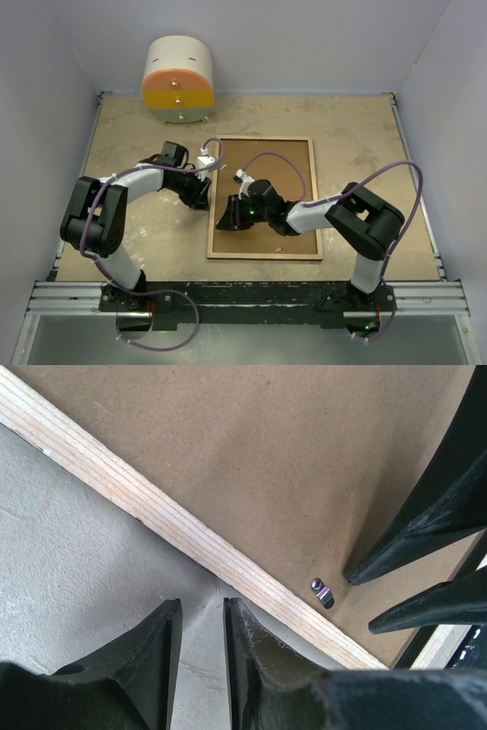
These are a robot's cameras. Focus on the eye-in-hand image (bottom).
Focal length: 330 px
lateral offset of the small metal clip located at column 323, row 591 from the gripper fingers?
right: 6.4cm
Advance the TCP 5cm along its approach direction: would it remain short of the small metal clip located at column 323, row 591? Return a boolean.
false
